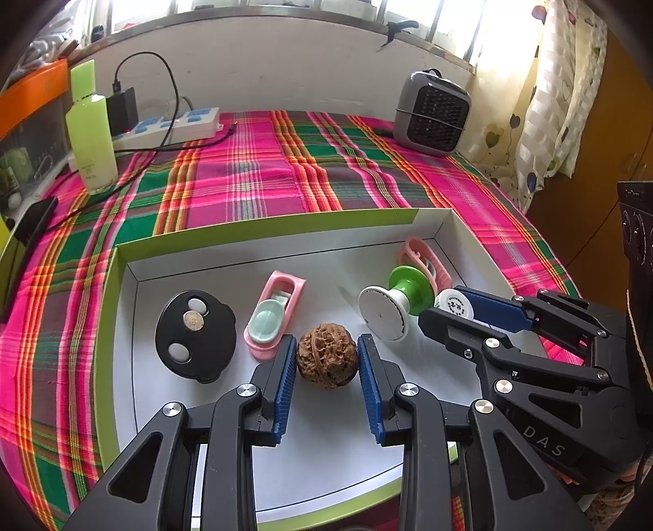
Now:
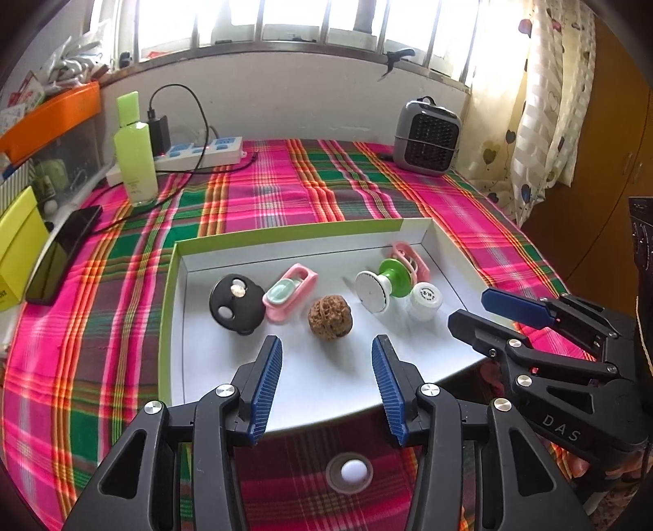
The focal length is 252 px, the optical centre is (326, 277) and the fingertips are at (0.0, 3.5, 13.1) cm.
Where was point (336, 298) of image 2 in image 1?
[335, 330]
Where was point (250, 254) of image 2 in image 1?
[218, 256]
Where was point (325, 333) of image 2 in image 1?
[320, 381]
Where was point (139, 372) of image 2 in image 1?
[90, 419]
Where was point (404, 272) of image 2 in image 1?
[424, 284]
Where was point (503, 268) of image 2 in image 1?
[520, 269]
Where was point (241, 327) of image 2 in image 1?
[203, 371]
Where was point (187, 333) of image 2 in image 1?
[137, 370]
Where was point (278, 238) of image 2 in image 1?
[255, 235]
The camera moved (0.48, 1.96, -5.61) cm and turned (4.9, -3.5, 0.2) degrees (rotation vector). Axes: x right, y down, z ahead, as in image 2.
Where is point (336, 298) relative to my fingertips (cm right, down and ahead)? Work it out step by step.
Same point in image 1: (335, 330)
Lens distortion: small
With the camera's turn undone = (335, 330) rotated by (-4.9, 3.5, -0.2) degrees = (351, 353)
Parallax in y = 353 − 298 = 55 px
Pixels from centre = 353 − 277 = 76 px
Depth = (focal length × move down − pixels from centre × move ahead) ÷ parallax = (252 × 1.96 − 76 × (-5.61)) ÷ 55 = (493.92 − (-426.36)) ÷ 55 = 920.28 ÷ 55 = 16.7 cm
Right of the camera = (x − centre x) × depth ÷ focal length = (336 − 326) × 16.7 ÷ 252 = 0.7 cm
Down from the camera = (y − centre y) × depth ÷ focal length = (298 − 277) × 16.7 ÷ 252 = 1.4 cm
Offset = (right, down, depth) − fingertips = (0.7, 1.4, 16.7) − (0.0, 3.5, 13.1) = (0.7, -2.1, 3.6) cm
Between the fingers? no
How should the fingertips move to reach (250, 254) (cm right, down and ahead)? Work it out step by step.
Same point in image 1: (218, 256)
Lens distortion: small
With the camera's turn undone = (218, 256) rotated by (-4.9, 3.5, -0.2) degrees = (236, 278)
Parallax in y = 278 − 254 = 24 px
Pixels from centre = 278 − 277 = 1 px
Depth = (focal length × move down − pixels from centre × move ahead) ÷ parallax = (252 × 1.96 − 1 × (-5.61)) ÷ 24 = (493.92 − (-5.61)) ÷ 24 = 499.53 ÷ 24 = 20.8 cm
Right of the camera ≈ -6.5 cm
Down from the camera ≈ -2.0 cm
Offset = (right, down, depth) − fingertips = (-6.5, -2.0, 20.8) − (0.0, 3.5, 13.1) = (-6.5, -5.5, 7.7) cm
Between the fingers? no
